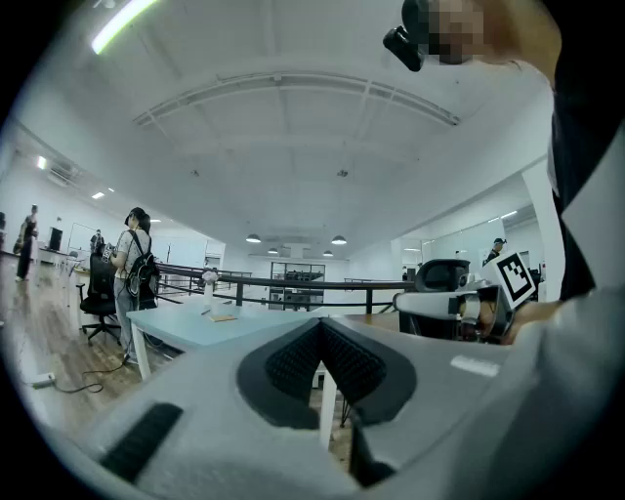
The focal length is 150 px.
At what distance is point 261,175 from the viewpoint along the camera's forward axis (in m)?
3.47

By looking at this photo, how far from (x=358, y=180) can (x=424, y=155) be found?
167.0cm

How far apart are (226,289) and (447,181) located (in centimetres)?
806.7

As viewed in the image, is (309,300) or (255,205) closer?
(255,205)

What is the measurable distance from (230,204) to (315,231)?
12.448 ft

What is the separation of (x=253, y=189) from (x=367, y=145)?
3.31m

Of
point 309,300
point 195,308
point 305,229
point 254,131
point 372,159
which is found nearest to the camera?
point 195,308

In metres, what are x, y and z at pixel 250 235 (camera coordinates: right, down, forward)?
(-2.290, -0.426, 4.759)

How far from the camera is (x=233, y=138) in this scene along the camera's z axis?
7.551ft

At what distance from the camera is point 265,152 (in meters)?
2.77

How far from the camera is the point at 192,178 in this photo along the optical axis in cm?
298.5

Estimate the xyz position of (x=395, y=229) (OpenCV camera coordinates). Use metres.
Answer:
(2.155, -0.534, 3.787)

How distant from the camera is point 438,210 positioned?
2402mm

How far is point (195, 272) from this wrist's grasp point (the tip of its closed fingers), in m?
1.94

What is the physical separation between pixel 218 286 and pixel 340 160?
6.37m

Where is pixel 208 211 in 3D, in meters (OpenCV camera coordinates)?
(-3.429, -1.161, 3.952)

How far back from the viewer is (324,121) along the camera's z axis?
2.11 metres

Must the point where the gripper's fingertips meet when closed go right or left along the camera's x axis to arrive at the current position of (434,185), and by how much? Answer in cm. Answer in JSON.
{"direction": "right", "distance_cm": 238.8}

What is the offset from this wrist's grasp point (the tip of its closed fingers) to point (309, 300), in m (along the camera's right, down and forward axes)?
(-0.531, 3.073, 8.460)

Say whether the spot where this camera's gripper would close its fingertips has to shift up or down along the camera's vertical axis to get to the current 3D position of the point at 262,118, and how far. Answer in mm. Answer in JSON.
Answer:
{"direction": "up", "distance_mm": 2321}

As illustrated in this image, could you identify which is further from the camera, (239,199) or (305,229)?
(305,229)

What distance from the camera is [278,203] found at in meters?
4.77

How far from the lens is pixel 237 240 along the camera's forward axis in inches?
238.53

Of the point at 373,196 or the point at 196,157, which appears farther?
the point at 373,196

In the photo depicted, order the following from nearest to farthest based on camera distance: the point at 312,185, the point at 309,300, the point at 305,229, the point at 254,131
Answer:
the point at 254,131
the point at 312,185
the point at 305,229
the point at 309,300

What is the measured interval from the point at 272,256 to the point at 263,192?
13.634ft

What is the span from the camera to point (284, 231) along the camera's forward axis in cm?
695.6
